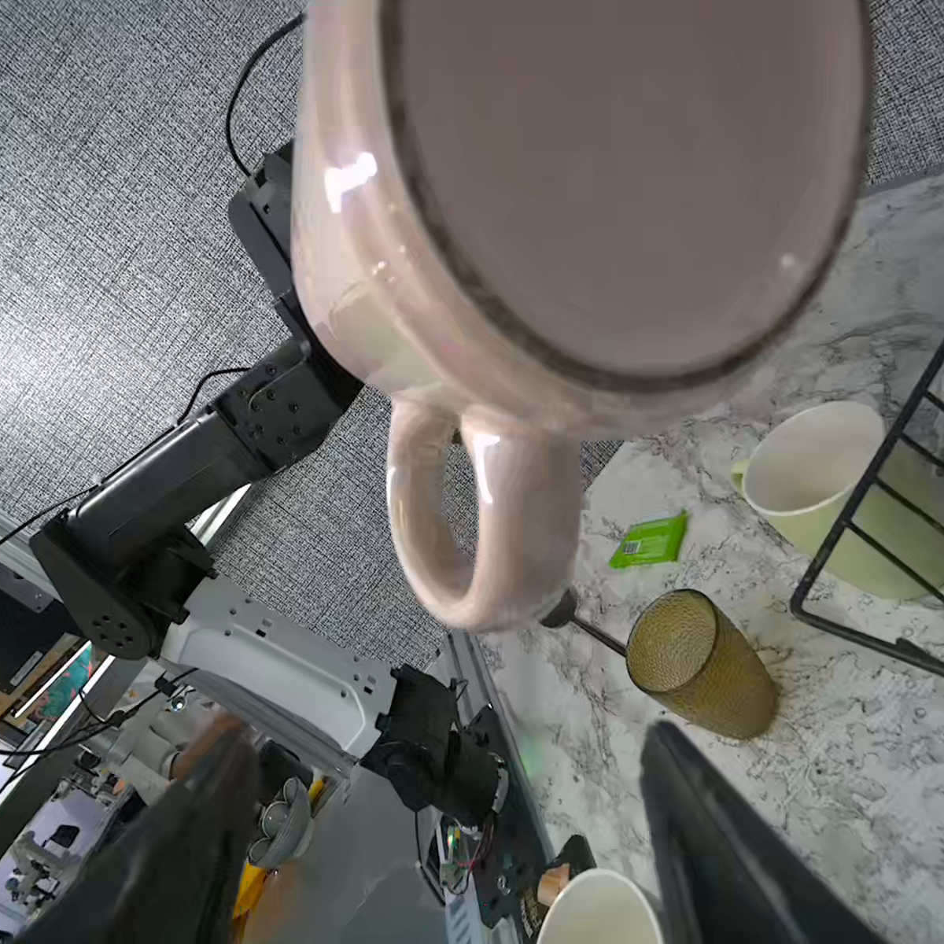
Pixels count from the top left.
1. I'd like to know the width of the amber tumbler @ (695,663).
6.5 cm
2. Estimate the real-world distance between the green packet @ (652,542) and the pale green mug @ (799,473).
19.6 cm
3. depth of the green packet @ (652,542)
53.9 cm
